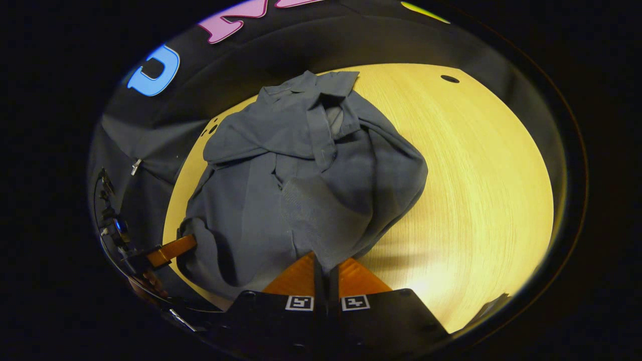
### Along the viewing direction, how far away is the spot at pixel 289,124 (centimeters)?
28.9 cm

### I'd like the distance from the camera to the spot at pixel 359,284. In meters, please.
0.080 m

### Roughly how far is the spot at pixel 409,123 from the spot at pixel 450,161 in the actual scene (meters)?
0.096 m

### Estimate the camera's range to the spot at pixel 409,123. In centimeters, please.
21.2 cm

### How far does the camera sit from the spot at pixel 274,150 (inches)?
10.3 in

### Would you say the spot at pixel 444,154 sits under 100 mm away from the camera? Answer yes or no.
no

